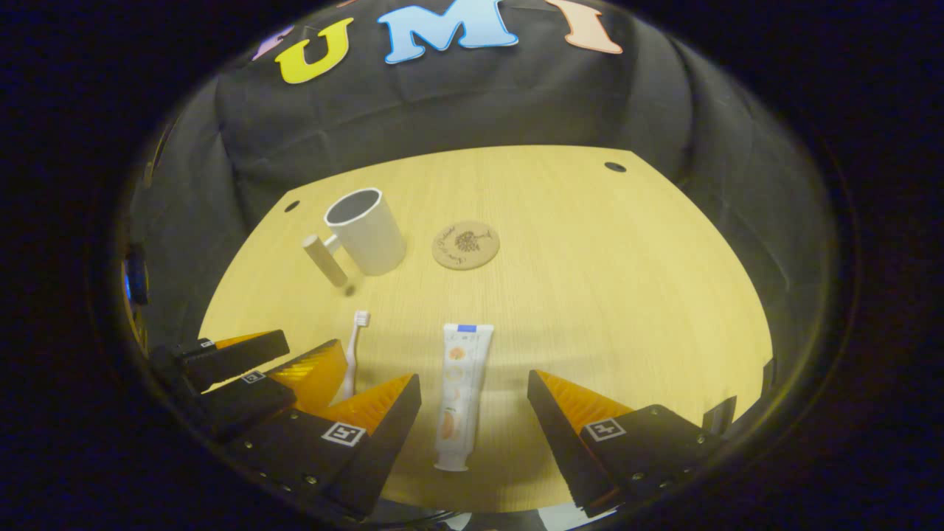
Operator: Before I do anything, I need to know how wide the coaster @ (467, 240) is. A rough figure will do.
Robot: About 92 millimetres
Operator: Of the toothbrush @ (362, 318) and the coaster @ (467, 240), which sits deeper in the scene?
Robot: The coaster
